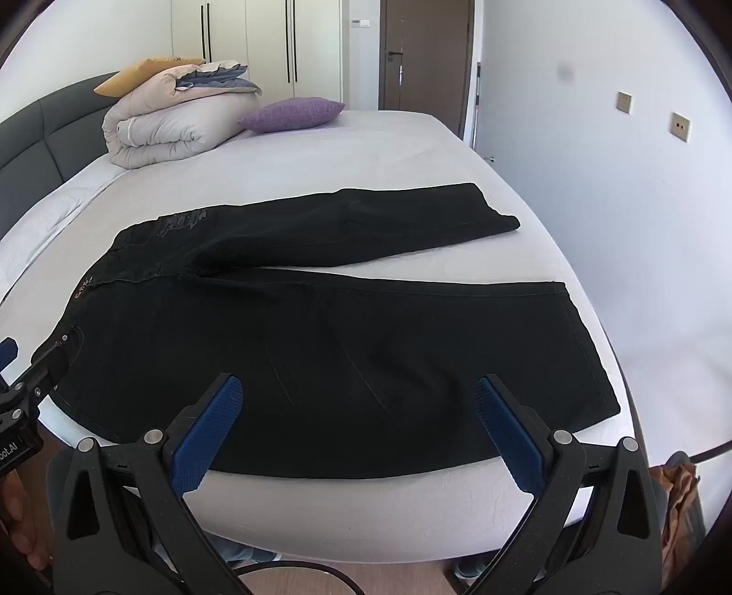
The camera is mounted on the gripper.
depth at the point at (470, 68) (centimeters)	208.1
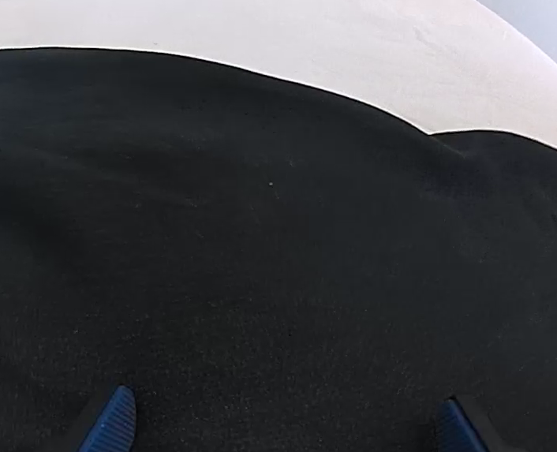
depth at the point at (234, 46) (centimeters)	30.5
